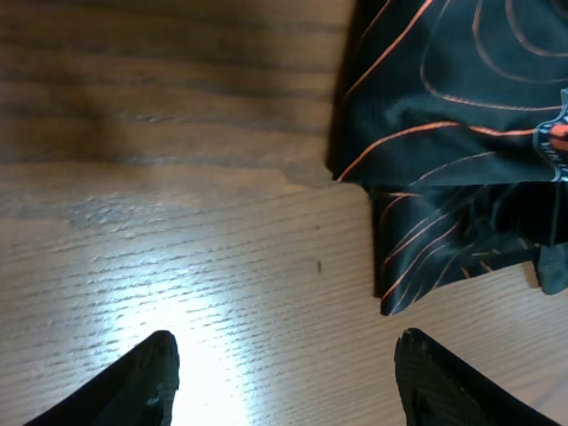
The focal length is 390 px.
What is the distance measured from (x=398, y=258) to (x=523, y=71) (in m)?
0.09

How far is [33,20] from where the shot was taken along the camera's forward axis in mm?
112

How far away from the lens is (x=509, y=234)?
18.8 centimetres

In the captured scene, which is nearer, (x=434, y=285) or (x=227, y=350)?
(x=227, y=350)

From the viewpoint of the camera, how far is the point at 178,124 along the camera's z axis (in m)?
0.14

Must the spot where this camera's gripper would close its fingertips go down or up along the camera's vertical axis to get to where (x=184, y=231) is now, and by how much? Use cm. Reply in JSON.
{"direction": "up", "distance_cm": 2.7}

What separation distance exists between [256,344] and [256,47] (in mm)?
124

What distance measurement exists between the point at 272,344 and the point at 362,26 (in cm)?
14.1

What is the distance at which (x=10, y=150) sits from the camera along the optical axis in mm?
118

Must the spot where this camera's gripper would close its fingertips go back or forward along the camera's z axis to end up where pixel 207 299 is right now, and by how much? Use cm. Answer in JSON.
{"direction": "forward", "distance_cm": 6.2}

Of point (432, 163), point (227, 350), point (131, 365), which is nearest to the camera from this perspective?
point (131, 365)

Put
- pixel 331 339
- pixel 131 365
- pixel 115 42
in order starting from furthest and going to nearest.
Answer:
1. pixel 331 339
2. pixel 115 42
3. pixel 131 365

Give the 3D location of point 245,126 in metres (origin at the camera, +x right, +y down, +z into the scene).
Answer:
(-0.014, -0.033, 0.145)

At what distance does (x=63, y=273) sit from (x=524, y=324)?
0.27m

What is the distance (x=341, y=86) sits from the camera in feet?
0.51

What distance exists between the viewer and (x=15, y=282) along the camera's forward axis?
0.13 m

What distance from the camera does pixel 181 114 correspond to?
0.442 feet

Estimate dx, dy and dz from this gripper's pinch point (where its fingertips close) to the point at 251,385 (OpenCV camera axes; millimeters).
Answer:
(-15, 46, 83)

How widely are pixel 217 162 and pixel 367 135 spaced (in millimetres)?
57

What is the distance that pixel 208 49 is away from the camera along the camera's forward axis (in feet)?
0.43

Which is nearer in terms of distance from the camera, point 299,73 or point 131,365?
point 131,365

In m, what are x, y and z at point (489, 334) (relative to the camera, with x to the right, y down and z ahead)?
(0.130, 0.077, 0.240)

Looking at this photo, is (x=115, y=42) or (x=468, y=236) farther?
(x=468, y=236)

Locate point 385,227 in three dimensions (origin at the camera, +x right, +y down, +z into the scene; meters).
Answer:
(0.046, 0.007, 0.175)

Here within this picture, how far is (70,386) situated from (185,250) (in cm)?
6.7

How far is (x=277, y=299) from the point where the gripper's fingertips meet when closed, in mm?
76

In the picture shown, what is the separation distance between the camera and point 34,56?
0.11m
